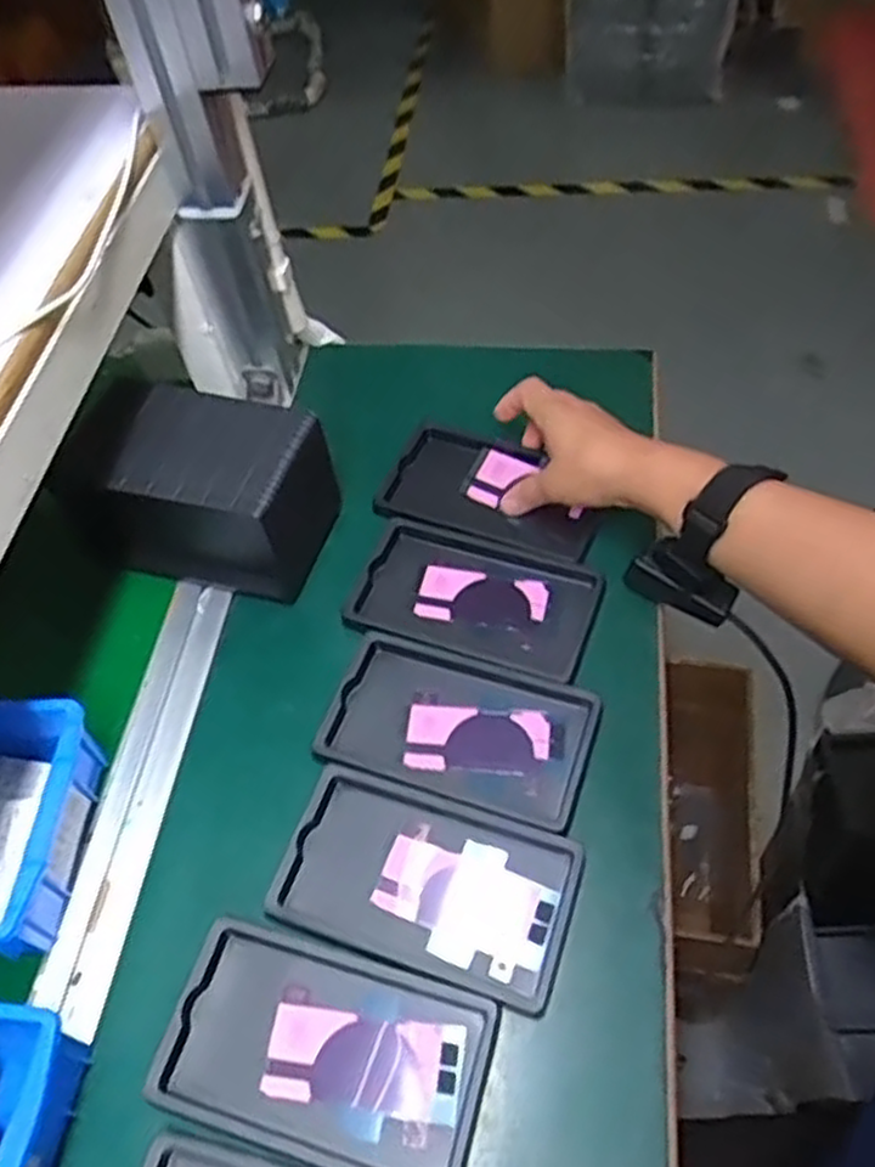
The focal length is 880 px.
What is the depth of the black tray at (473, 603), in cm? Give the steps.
Opposite edges: (366, 570), (590, 634)
Real size ≈ 16.2 cm
Size in the image = sqrt((590 - 366)^2 + (634 - 570)^2) = 233 px
Distance = focal length * real size / size in the image = 880 * 16.2 / 233 = 61.2 cm
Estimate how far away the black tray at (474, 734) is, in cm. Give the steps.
Opposite edges: (339, 692), (586, 767)
Real size ≈ 16.1 cm
Size in the image = sqrt((586 - 339)^2 + (767 - 692)^2) = 258 px
Distance = focal length * real size / size in the image = 880 * 16.1 / 258 = 54.9 cm
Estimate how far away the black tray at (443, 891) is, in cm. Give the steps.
Opposite edges: (293, 836), (565, 938)
Real size ≈ 16.4 cm
Size in the image = sqrt((565 - 293)^2 + (938 - 836)^2) = 290 px
Distance = focal length * real size / size in the image = 880 * 16.4 / 290 = 49.8 cm
